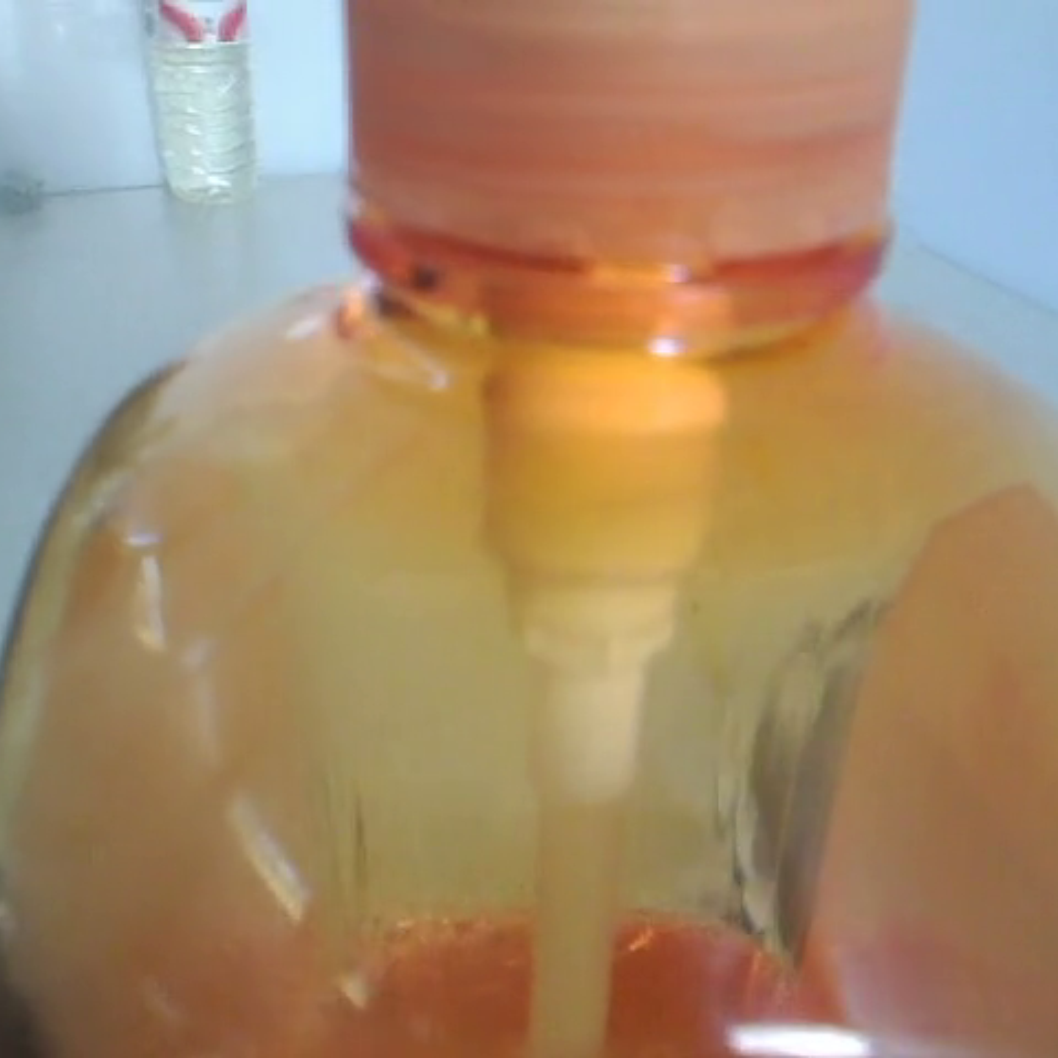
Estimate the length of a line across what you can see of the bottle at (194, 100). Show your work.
Actual size ≈ 5.9 cm
Edge pixels: (155, 103), (250, 97)
Apparent size = √((250 - 155)² + (103 - 97)²) = 95 px
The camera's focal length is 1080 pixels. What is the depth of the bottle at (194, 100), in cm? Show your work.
Depth = focal length · actual size / apparent size = 1080 · 5.9 / 95 = 67.1 cm
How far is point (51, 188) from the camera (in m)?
0.730
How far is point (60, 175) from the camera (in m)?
0.729
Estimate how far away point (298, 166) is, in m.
0.791
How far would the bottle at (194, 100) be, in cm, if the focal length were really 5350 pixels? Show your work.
Depth = focal length · actual size / apparent size = 5350 · 5.9 / 95 = 332.3 cm
